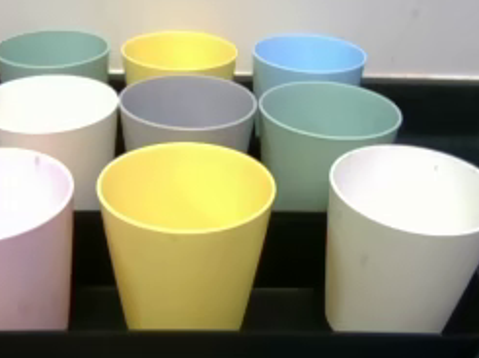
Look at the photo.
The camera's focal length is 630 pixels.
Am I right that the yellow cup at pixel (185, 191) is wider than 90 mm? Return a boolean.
false
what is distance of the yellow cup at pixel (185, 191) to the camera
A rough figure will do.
316 mm
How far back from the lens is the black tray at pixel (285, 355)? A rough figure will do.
282 mm
